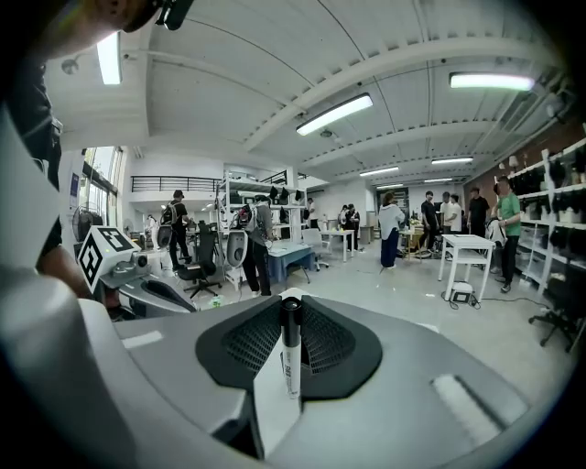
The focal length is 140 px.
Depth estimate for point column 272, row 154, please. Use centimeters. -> 326.5 cm
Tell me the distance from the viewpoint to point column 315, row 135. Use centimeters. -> 259.4 cm
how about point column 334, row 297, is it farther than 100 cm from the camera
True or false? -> true
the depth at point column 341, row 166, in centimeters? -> 438.5 cm
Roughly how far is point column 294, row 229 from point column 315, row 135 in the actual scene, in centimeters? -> 235.1 cm
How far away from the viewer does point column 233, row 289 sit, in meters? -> 2.154 m
